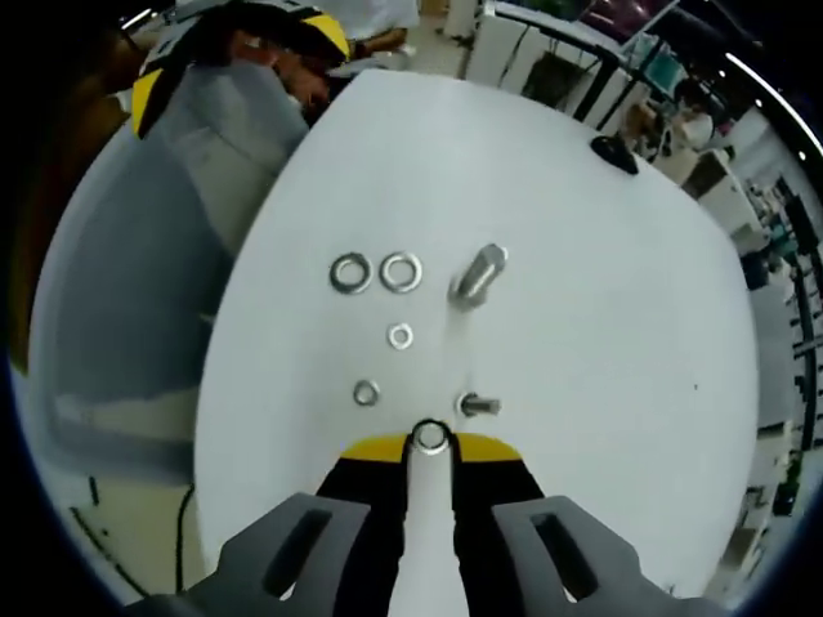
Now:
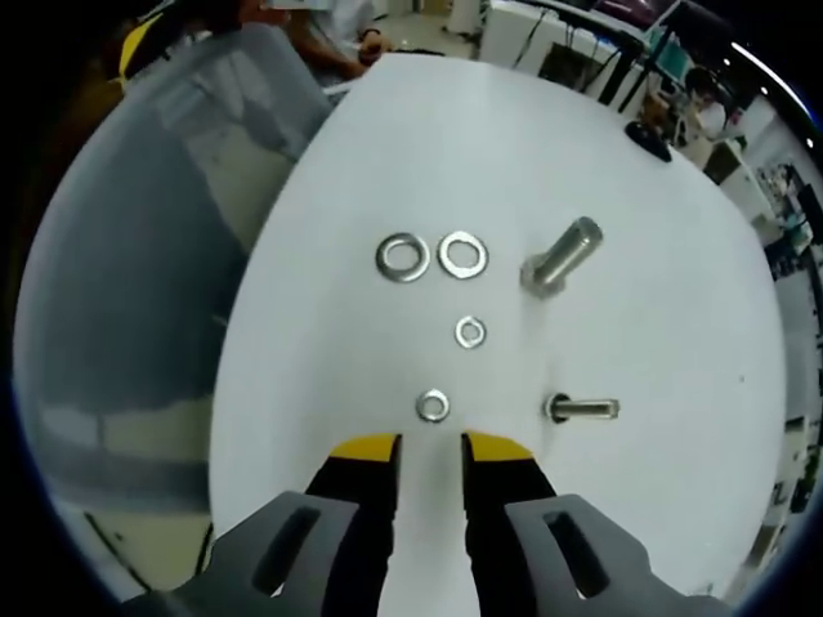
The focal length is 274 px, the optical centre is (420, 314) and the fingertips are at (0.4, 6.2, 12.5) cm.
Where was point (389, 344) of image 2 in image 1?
[336, 344]
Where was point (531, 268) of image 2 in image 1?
[456, 284]
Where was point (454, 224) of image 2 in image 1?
[396, 245]
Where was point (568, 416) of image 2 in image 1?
[475, 412]
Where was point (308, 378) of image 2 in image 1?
[274, 370]
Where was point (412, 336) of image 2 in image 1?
[354, 338]
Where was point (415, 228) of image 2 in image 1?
[364, 248]
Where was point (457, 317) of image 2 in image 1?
[391, 324]
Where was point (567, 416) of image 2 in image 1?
[474, 412]
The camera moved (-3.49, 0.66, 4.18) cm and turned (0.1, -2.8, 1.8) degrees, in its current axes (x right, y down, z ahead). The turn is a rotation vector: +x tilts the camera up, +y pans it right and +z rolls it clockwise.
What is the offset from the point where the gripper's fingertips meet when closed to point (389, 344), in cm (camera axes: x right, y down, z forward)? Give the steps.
Match in image 1: (336, 344)
Lens distortion: too large to triangulate
Depth by eye ≈ 16.0 cm
Right of the camera = (x - centre x) × depth / focal length = (389 - 420) × 16.0 / 274 = -1.8 cm
Down from the camera = (y - centre y) × depth / focal length = (344 - 314) × 16.0 / 274 = 1.8 cm
Offset = (right, down, depth) - fingertips = (-1.8, 1.8, 16.0) - (0.4, 6.2, 12.5) = (-2.2, -4.4, 3.5) cm
Is that point where the fingertips would close? no
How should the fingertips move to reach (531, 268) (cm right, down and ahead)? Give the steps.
Match in image 1: (456, 284)
Lens distortion: too large to triangulate
Depth by eye ≈ 17.2 cm
Right of the camera ≈ 7.5 cm
Down from the camera ≈ -3.1 cm
Offset = (right, down, depth) - fingertips = (7.5, -3.1, 17.2) - (0.4, 6.2, 12.5) = (7.1, -9.3, 4.7) cm
Is that point where the fingertips would close? no
